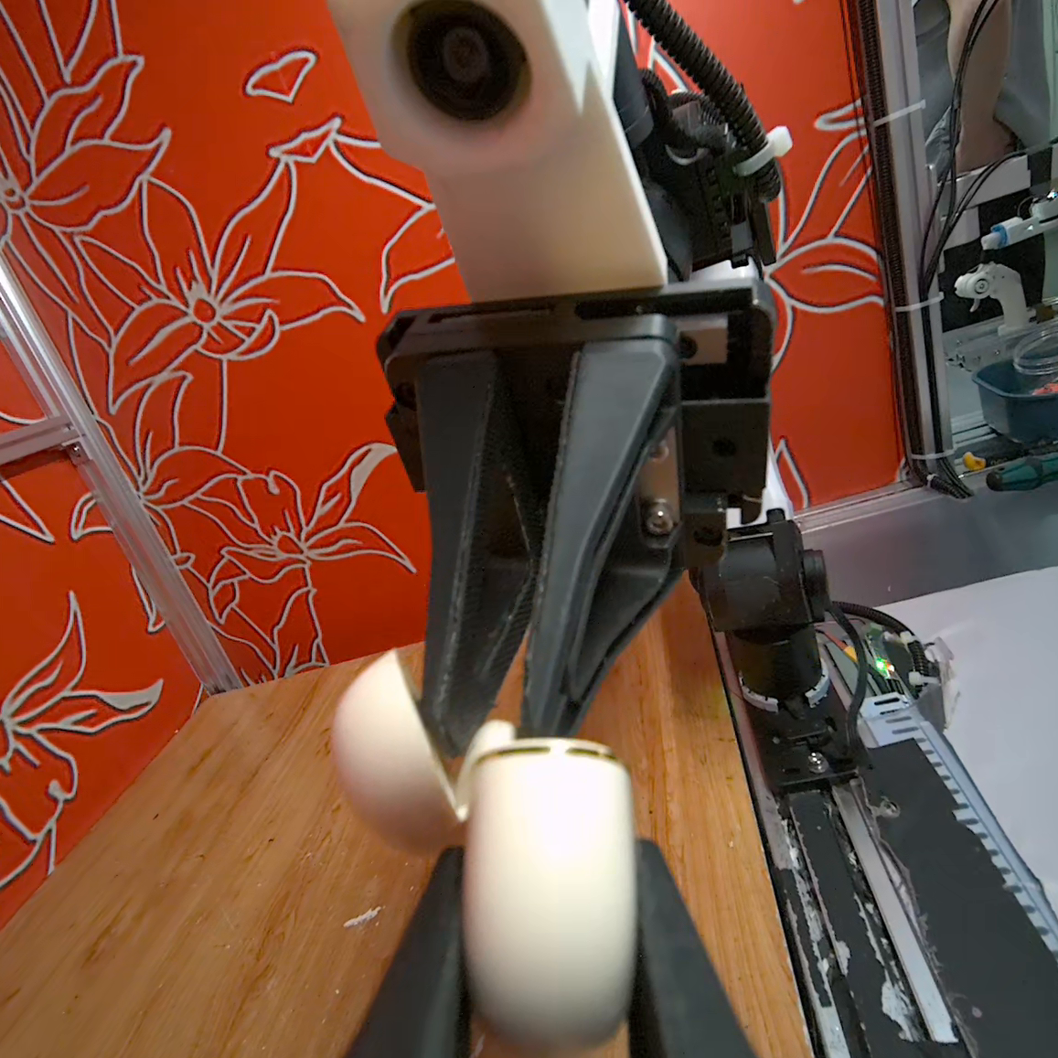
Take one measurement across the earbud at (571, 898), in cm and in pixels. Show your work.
True size ~ 2.0 cm
Opposite edges: (464, 898), (635, 898)
Size in pixels = 635 - 464 = 171 px
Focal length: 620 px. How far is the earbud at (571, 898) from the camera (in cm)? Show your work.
Distance from the camera = focal length * true size / size in pixels = 620 * 2.0 / 171 = 7.3 cm
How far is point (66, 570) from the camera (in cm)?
77.4
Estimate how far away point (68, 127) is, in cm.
69.8
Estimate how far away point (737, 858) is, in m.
0.395
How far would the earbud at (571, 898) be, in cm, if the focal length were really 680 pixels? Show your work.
Distance from the camera = focal length * true size / size in pixels = 680 * 2.0 / 171 = 8.0 cm
